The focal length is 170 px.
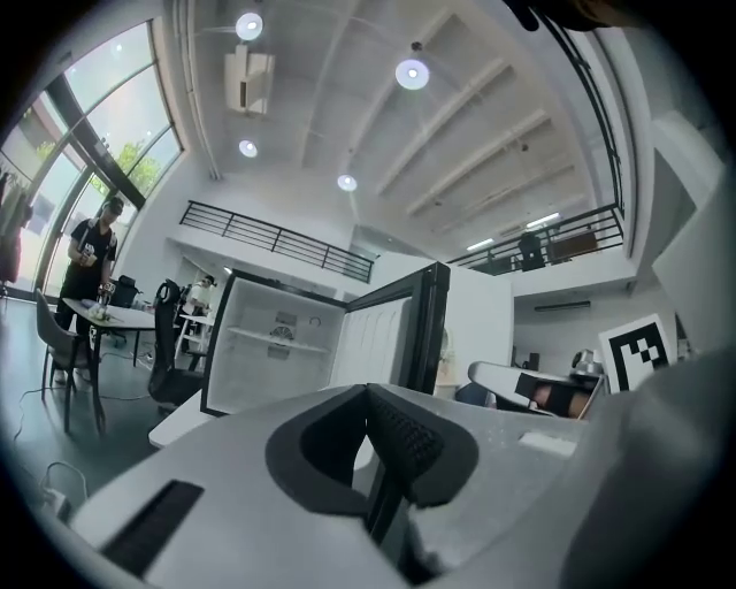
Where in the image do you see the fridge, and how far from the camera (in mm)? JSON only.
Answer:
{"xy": [270, 344], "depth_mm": 662}

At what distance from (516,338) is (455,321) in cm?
239.4

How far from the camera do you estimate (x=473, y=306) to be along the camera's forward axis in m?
2.162

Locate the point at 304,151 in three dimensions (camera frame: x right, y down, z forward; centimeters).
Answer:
(-198.1, -455.7, 433.7)

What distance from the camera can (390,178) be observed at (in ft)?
16.734

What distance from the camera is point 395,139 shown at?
12.946ft

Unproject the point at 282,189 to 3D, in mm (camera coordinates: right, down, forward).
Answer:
(-2781, -3513, 4829)

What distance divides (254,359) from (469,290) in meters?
2.556

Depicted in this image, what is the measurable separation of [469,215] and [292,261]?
630.9cm

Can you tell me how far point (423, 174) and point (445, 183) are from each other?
765mm

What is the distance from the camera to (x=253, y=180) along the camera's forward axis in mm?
4429

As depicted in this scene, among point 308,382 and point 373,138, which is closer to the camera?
point 308,382

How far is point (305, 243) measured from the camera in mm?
4960

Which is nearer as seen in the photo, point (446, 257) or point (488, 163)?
point (488, 163)

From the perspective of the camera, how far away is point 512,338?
1625 mm

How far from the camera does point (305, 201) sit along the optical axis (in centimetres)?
513.8

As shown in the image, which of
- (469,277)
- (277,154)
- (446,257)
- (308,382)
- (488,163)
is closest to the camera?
(308,382)

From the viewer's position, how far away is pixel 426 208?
5.987m
